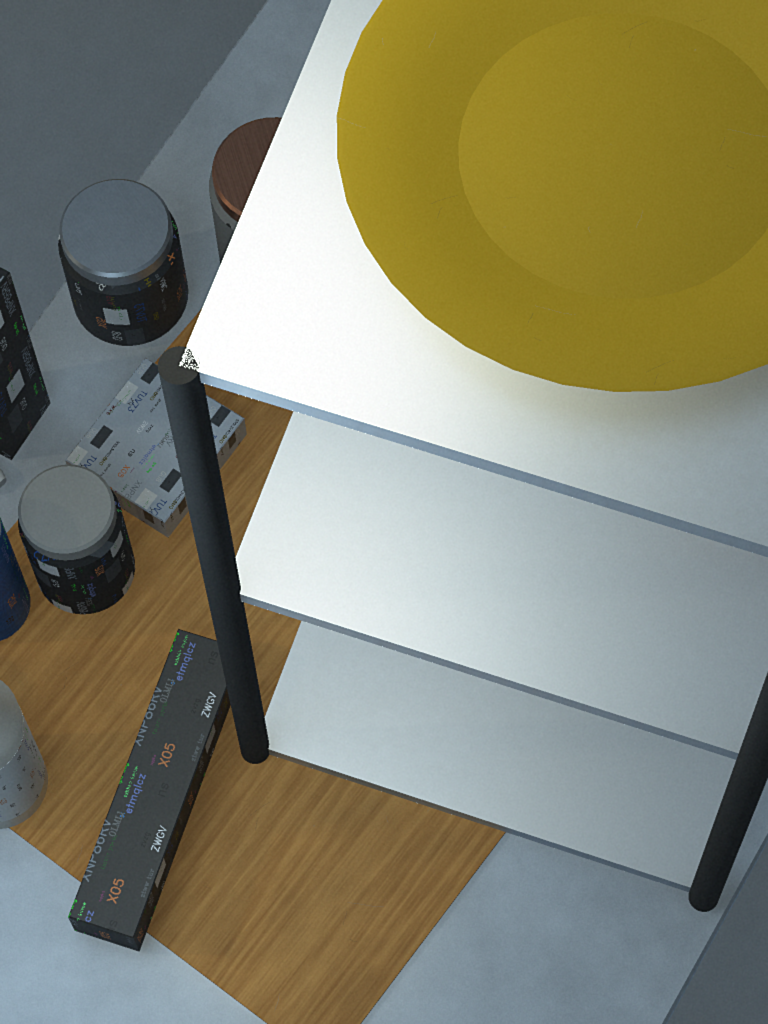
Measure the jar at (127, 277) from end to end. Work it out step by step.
Physical size: about 11.5 cm
Edge pixels: (102, 181), (145, 342)
Size in the image = sqrt((145 - 102)^2 + (342 - 181)^2) = 167 px
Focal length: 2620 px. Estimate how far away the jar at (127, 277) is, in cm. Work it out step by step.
Depth = focal length * physical size / size in the image = 2620 * 11.5 / 167 = 180.4 cm
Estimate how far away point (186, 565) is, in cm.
169.2
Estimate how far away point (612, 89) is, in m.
1.185
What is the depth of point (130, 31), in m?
2.735
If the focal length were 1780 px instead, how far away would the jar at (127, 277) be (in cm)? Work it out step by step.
Depth = focal length * physical size / size in the image = 1780 * 11.5 / 167 = 122.6 cm
